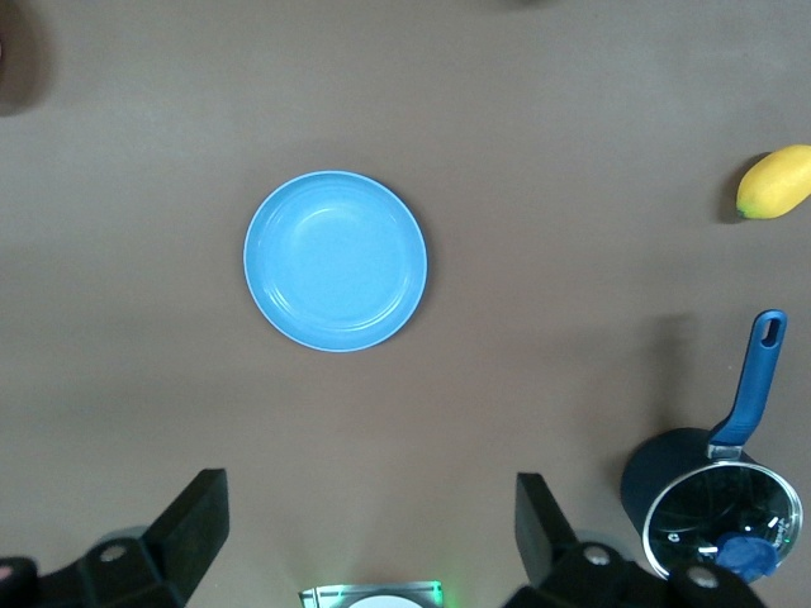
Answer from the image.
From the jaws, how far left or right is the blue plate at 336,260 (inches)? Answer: left by 2.6
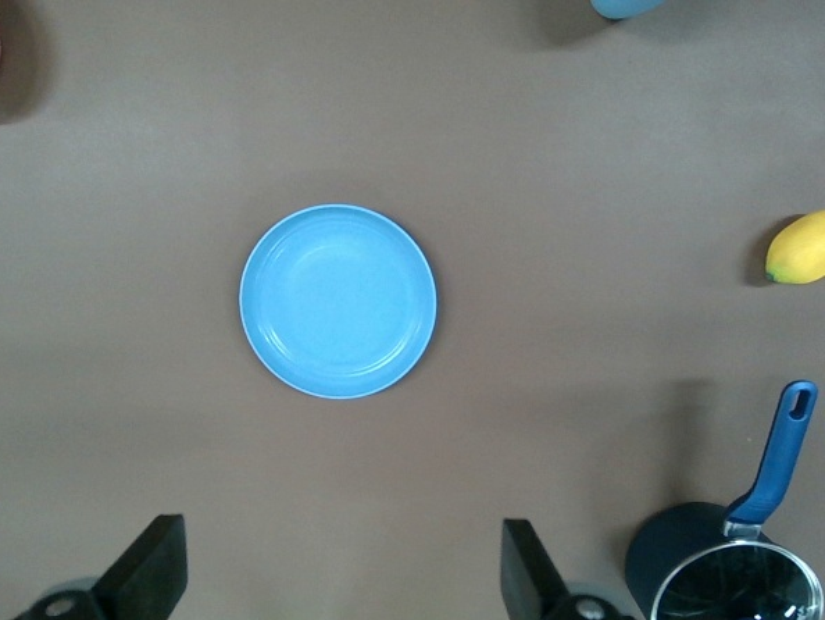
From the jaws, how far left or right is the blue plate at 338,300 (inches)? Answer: left by 1.3
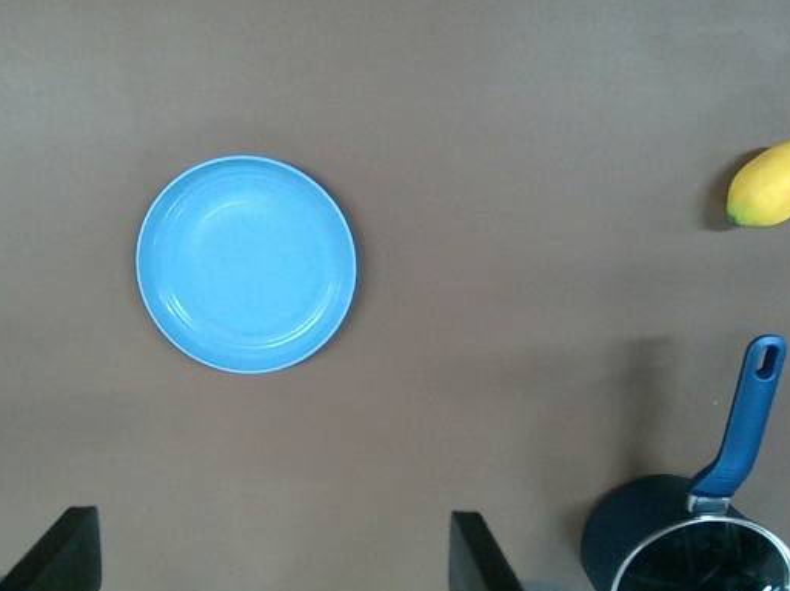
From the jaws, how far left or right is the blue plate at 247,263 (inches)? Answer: left by 2.1
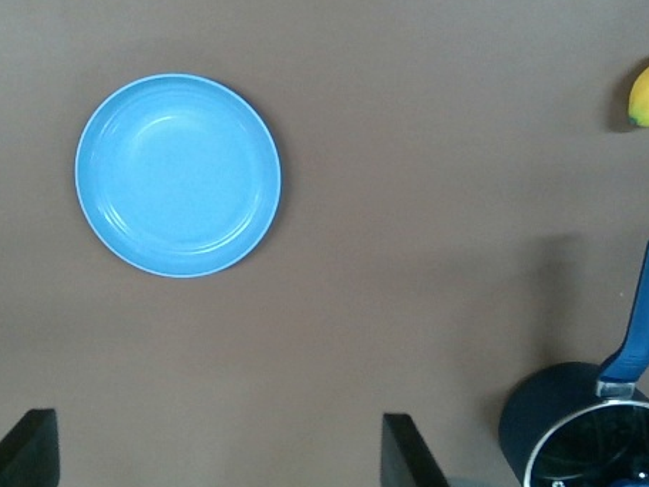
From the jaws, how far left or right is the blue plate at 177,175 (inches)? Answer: left by 2.7
